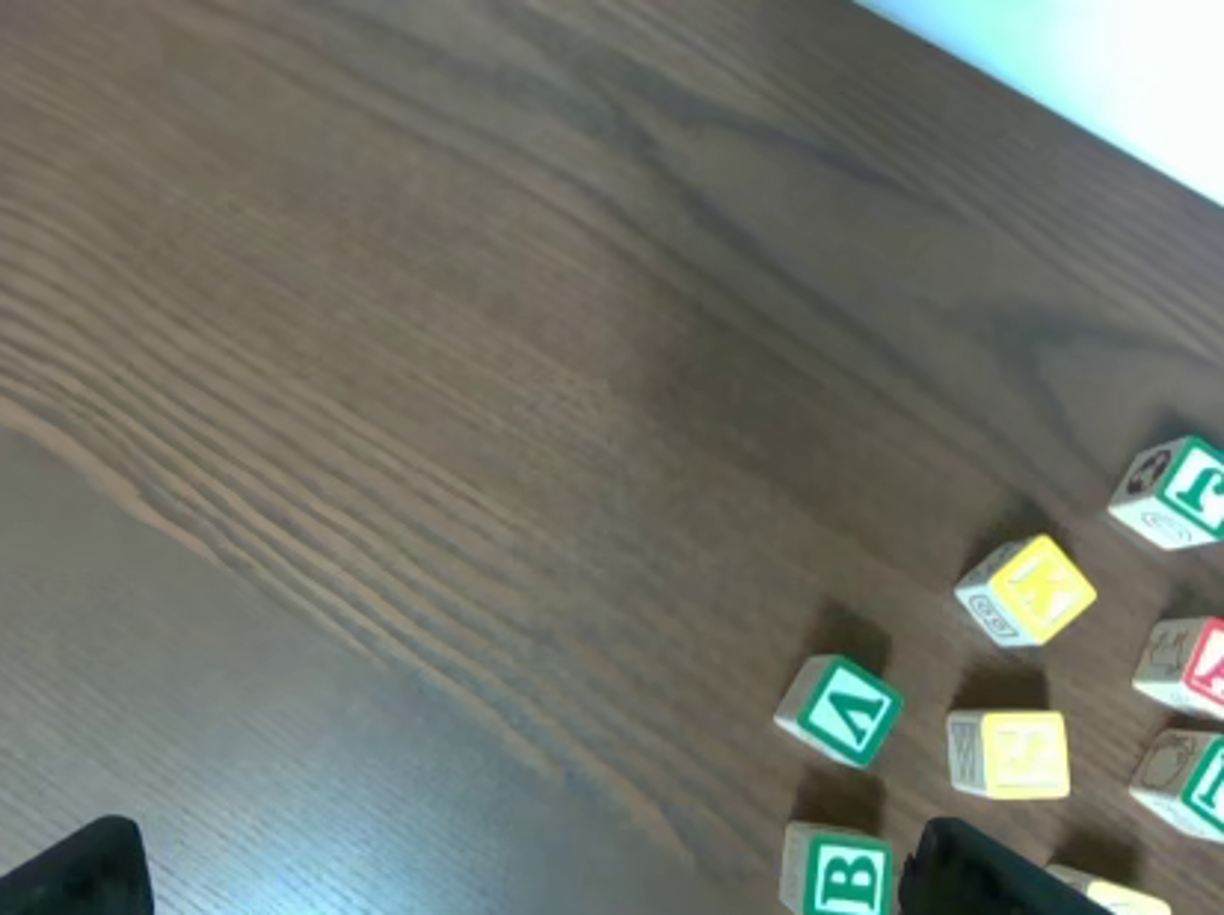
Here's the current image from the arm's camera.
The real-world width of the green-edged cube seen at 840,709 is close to 0.037m.
